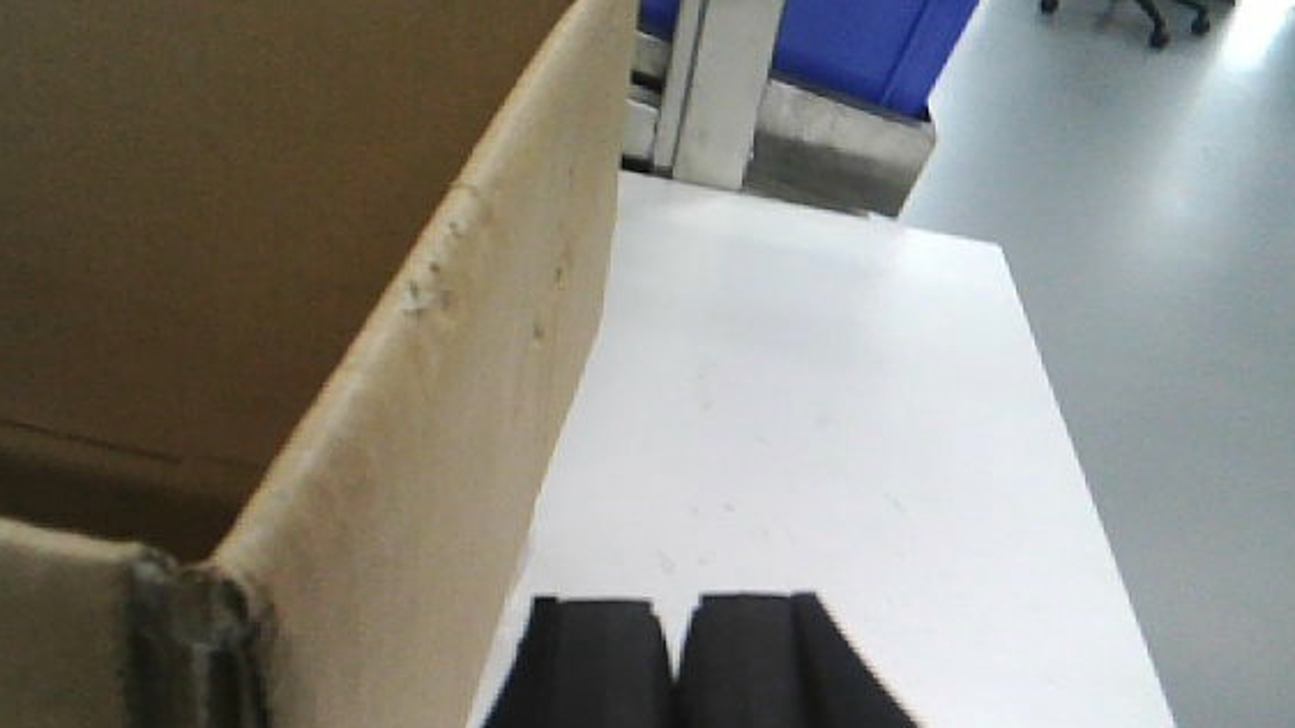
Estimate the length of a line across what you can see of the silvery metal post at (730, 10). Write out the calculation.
True span ≈ 5.8 cm
Edge pixels: (683, 1), (778, 20)
Span in the image = √((778 - 683)² + (20 - 1)²) = 97 px
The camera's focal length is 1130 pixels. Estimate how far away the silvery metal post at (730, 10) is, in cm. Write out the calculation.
Depth = focal length · true span / span in the image = 1130 · 5.8 / 97 = 67.6 cm
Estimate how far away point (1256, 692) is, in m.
1.507
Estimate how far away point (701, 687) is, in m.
0.092
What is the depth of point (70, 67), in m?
0.356
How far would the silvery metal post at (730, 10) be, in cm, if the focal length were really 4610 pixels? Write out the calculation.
Depth = focal length · true span / span in the image = 4610 · 5.8 / 97 = 275.6 cm
